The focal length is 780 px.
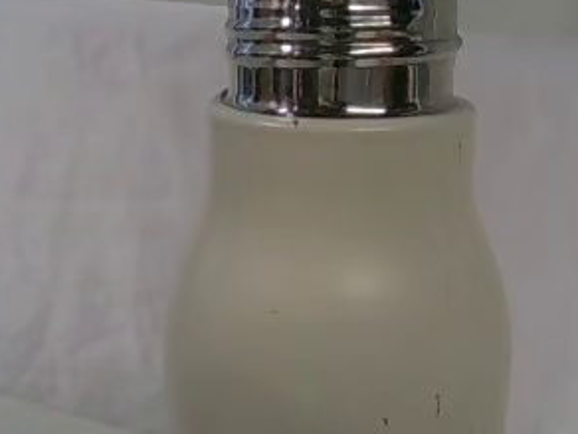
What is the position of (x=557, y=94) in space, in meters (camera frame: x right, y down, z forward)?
(0.171, -0.078, 0.498)

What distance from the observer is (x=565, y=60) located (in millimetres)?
497

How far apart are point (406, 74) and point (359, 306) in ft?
0.12

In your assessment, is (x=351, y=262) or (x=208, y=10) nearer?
(x=351, y=262)

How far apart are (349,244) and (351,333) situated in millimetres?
14

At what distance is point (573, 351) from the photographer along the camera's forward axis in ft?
1.68

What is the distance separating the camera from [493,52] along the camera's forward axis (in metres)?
0.51

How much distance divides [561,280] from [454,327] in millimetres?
413

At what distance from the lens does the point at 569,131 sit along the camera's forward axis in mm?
498

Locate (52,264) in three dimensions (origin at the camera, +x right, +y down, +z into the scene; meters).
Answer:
(-0.193, 0.039, 0.637)

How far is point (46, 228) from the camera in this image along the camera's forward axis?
0.64 metres

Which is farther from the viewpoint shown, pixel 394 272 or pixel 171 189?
pixel 171 189

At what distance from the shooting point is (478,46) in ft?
1.68

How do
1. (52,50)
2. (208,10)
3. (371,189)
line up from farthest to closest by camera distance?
(52,50), (208,10), (371,189)

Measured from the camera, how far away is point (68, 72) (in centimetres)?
61.2

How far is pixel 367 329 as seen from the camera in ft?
0.40

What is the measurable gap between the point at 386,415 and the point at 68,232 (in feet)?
1.77

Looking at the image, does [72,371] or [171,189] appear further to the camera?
[72,371]

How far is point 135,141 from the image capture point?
1.963 feet

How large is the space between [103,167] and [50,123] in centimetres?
5.8

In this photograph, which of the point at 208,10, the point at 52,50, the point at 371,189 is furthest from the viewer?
the point at 52,50

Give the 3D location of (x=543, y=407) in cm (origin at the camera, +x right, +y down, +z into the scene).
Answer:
(17.3, 12.9, 52.1)
